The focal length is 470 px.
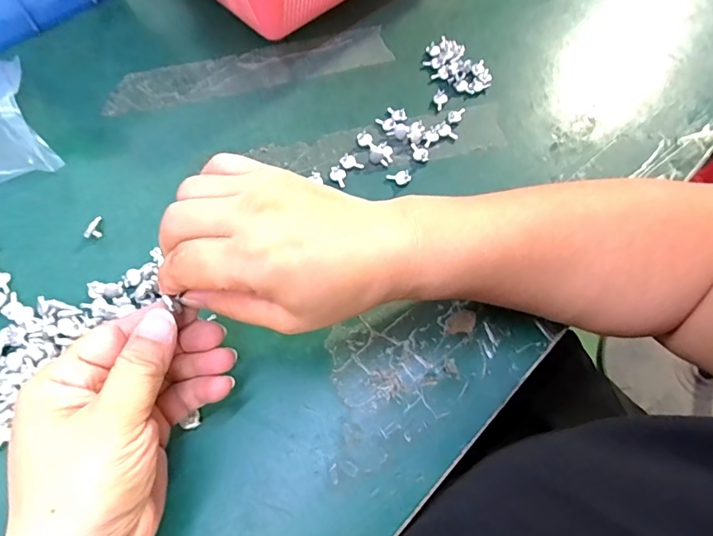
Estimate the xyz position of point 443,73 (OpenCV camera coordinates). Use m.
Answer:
(0.070, -0.157, 0.377)

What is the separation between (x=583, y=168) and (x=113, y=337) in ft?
1.071

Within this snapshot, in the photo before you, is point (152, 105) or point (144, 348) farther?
point (152, 105)

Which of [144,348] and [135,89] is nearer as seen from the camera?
[144,348]

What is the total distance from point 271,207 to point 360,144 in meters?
0.169

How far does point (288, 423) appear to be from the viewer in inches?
10.32

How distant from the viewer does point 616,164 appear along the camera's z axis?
0.345m

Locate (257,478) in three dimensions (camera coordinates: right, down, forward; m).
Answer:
(-0.053, 0.112, 0.250)

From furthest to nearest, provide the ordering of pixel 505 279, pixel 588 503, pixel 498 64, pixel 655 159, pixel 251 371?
1. pixel 498 64
2. pixel 655 159
3. pixel 251 371
4. pixel 505 279
5. pixel 588 503

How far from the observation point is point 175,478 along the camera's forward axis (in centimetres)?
24.6

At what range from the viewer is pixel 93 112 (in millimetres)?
361

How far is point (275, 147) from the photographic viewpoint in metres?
0.349

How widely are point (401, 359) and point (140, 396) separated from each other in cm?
14.3

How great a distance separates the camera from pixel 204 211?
202 mm

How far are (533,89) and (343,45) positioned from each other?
0.161 meters

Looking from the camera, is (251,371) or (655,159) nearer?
(251,371)

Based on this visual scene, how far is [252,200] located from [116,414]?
102mm

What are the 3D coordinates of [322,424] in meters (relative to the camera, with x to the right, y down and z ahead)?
(-0.019, 0.088, 0.262)

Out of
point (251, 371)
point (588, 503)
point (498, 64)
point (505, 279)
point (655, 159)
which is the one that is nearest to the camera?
point (588, 503)

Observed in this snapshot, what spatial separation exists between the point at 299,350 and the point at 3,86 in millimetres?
272

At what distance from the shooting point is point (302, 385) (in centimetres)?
27.1

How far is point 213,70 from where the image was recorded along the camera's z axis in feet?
1.245

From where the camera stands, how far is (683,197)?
0.248 m
